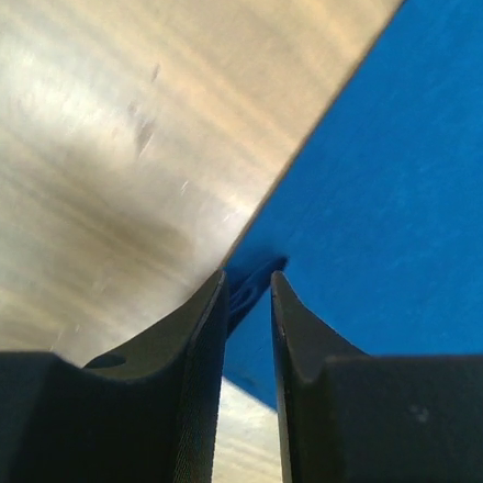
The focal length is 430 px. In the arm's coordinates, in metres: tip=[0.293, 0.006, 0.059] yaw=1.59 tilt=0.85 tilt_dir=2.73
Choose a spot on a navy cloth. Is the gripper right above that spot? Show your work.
Navy cloth: at (439, 217)
Spot straight below the gripper: (206, 259)
Offset right in the picture ≈ 0.137 m
Offset up in the picture ≈ 0.011 m
Picture right, in the arm's axes = (cos(yaw), sin(yaw)) = (cos(1.59), sin(1.59)) = (-0.019, 1.000)
Picture up, in the arm's axes = (-sin(yaw), cos(yaw)) = (-1.000, -0.019)
Move = offset right × picture right + offset up × picture up = 0.137 × (-0.019, 1.000) + 0.011 × (-1.000, -0.019) = (-0.014, 0.137) m
Goal = tip + move = (0.293, 0.006) + (-0.014, 0.137) = (0.279, 0.143) m
Distance to move = √((-0.014)² + 0.137²) = 0.138 m
Lined up (within 0.02 m)? 0.138 ≥ 0.02, so no
